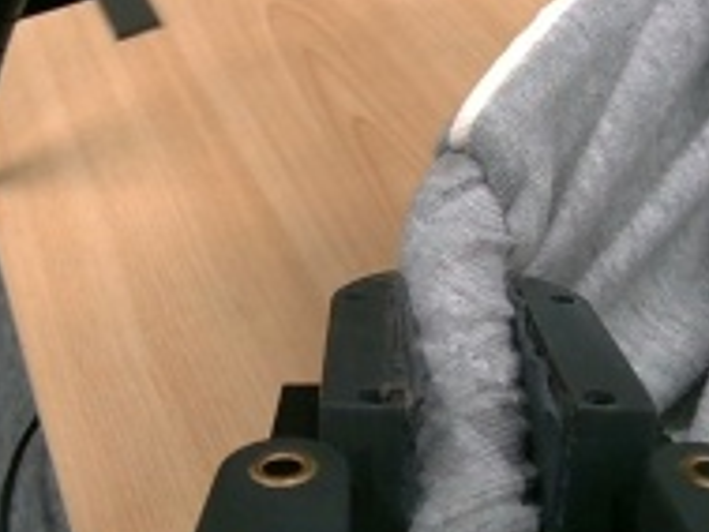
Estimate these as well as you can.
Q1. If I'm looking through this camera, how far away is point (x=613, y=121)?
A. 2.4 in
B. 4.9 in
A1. B

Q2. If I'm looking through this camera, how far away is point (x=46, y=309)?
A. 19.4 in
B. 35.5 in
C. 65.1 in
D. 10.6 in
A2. D

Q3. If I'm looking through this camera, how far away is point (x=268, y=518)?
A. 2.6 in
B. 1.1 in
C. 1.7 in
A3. A

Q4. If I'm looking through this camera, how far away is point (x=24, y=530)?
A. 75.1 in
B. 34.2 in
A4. B

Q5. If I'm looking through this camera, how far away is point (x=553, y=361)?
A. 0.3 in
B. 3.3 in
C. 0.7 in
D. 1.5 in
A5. B

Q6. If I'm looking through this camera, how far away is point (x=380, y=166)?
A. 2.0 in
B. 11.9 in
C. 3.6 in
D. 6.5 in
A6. B

